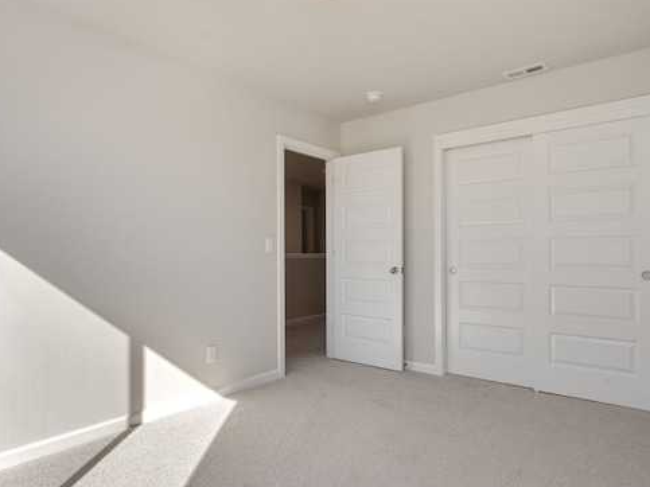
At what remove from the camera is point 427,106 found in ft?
13.3

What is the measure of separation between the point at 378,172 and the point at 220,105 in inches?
62.8

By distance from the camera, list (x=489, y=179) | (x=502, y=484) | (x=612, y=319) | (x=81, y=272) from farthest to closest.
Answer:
(x=489, y=179)
(x=612, y=319)
(x=81, y=272)
(x=502, y=484)

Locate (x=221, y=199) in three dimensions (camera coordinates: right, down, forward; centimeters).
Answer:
(-82, -34, 342)

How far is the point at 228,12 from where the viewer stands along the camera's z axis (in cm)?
254

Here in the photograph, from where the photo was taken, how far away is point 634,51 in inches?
119

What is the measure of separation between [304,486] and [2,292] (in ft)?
6.10

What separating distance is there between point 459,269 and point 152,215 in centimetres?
263

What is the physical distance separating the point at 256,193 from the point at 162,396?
175 cm

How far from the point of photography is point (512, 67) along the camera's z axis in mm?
3278

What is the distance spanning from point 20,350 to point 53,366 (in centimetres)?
20

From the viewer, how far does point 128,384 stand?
110 inches

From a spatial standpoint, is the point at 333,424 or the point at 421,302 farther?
the point at 421,302

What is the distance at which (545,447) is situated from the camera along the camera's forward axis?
242 centimetres

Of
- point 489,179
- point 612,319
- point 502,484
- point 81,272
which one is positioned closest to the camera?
point 502,484

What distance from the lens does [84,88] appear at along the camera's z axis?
8.71ft

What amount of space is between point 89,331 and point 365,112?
3110 mm

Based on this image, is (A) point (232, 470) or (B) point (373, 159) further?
(B) point (373, 159)

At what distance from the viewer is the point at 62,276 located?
2.51m

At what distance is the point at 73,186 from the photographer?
2.58m

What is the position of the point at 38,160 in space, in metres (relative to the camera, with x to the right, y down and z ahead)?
(-1.60, -0.46, 2.44)

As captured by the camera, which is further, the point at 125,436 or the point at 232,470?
the point at 125,436

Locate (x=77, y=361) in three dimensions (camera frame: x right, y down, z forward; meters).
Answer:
(-1.47, 0.70, 2.55)
